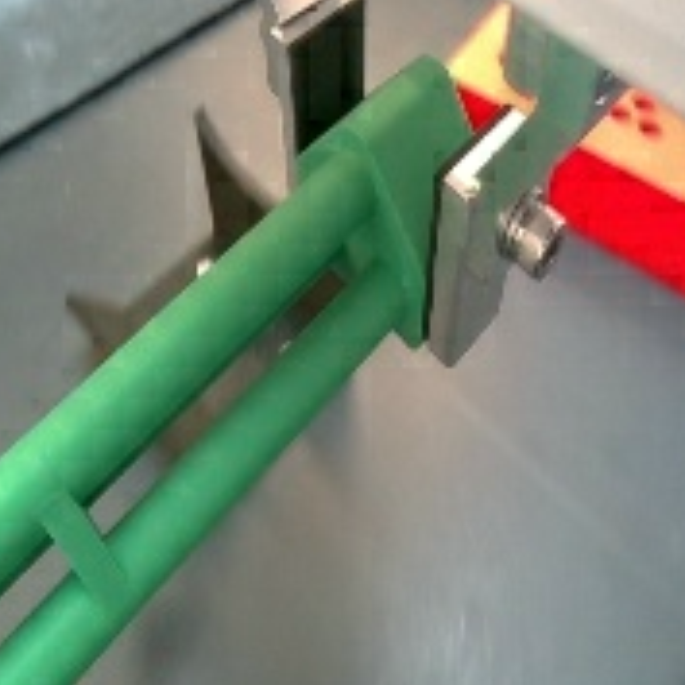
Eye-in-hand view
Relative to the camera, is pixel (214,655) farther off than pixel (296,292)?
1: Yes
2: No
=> 1
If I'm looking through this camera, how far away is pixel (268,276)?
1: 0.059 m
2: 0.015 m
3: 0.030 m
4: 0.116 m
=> 4
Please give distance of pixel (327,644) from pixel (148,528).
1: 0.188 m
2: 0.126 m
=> 1
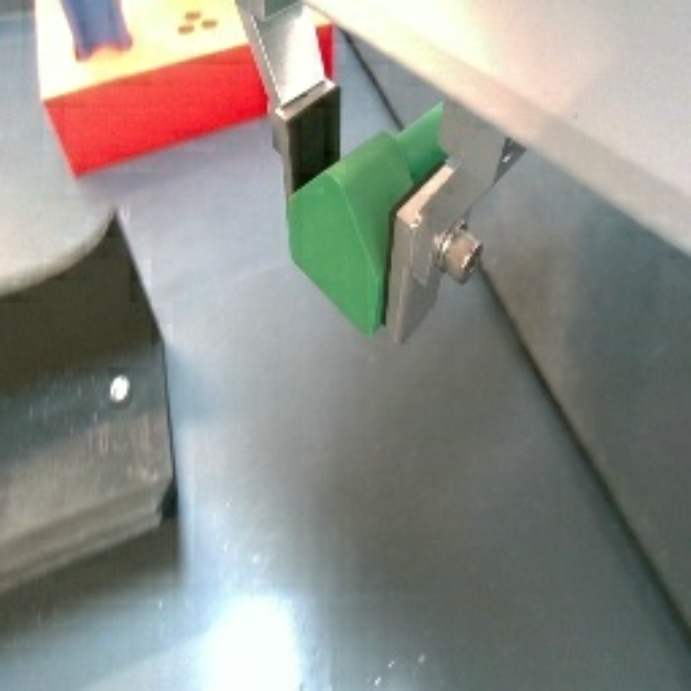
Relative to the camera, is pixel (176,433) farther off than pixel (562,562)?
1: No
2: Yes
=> 2
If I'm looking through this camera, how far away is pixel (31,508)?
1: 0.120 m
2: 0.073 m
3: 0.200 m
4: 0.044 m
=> 3
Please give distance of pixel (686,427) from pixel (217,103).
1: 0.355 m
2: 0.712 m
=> 1
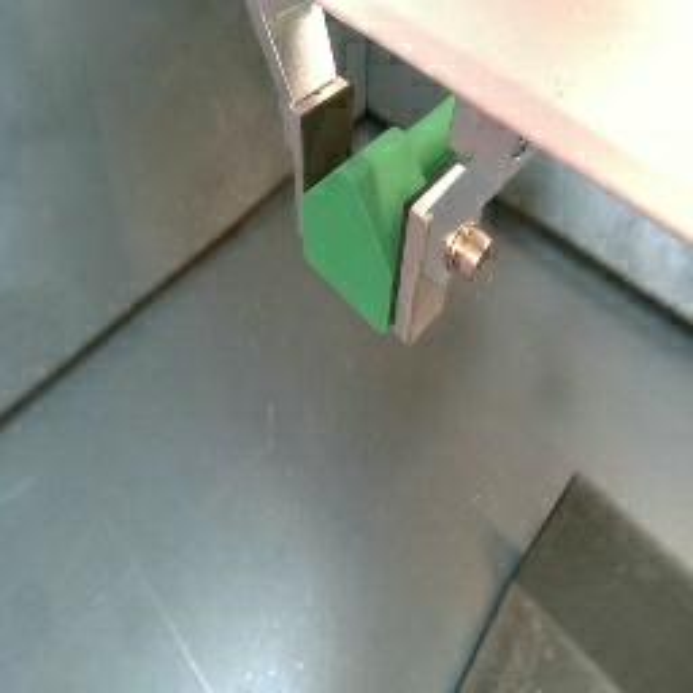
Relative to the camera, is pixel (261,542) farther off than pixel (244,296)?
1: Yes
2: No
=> 2
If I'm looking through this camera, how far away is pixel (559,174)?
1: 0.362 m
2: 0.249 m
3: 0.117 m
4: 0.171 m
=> 2
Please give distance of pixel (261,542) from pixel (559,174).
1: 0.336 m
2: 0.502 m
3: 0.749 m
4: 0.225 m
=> 4
